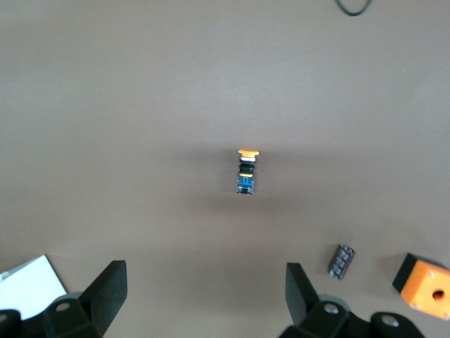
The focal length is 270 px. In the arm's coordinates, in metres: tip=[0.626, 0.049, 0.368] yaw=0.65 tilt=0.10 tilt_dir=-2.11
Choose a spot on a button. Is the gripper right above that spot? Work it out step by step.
Button: pixel (245, 172)
Going straight down, the gripper lands at: (237, 171)
Offset right in the picture ≈ 0.014 m
Offset up in the picture ≈ 0.004 m
Picture right, in the arm's axes = (cos(yaw), sin(yaw)) = (cos(0.65), sin(0.65)) = (0.796, 0.605)
Picture up, in the arm's axes = (-sin(yaw), cos(yaw)) = (-0.605, 0.796)
Move = offset right × picture right + offset up × picture up = 0.014 × (0.796, 0.605) + 0.004 × (-0.605, 0.796) = (0.009, 0.012) m
Goal = tip + move = (0.626, 0.049) + (0.009, 0.012) = (0.635, 0.061) m
Distance to move = √(0.009² + 0.012²) = 0.015 m
Lined up (within 0.02 m)? 0.015 < 0.02, so yes
